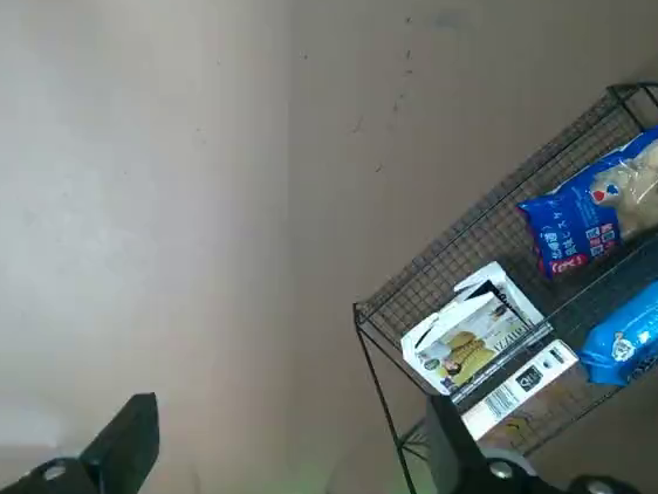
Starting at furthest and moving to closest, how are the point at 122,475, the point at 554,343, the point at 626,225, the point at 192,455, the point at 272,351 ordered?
the point at 192,455 → the point at 272,351 → the point at 626,225 → the point at 554,343 → the point at 122,475

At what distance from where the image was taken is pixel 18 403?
650 millimetres

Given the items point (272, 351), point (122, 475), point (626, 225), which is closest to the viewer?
point (122, 475)

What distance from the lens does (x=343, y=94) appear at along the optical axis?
52.4cm

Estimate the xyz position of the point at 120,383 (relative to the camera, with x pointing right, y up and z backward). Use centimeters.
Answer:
(-29.6, -19.3, -63.5)

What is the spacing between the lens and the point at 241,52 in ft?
1.691

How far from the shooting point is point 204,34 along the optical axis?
51.2 cm

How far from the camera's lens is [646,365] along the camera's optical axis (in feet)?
1.317

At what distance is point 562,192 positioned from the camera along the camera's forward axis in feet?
1.650

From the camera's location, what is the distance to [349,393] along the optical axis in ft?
2.053

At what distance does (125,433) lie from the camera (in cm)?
11.5

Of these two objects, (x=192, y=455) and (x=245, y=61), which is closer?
(x=245, y=61)

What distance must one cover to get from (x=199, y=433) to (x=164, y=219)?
0.316 metres

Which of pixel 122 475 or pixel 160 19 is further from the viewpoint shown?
pixel 160 19

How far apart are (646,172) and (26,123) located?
0.719 m

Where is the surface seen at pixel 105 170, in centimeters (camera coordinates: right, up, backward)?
(-27.9, 9.6, -55.8)

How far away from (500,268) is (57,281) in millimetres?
572

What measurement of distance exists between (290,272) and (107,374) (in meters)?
0.306

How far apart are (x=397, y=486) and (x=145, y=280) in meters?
0.463

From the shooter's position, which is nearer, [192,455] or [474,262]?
[474,262]

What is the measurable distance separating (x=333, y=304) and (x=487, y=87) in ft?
1.054

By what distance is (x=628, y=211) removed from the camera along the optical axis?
49.3 cm

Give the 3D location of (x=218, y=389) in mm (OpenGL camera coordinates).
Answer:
(-155, -199, -632)
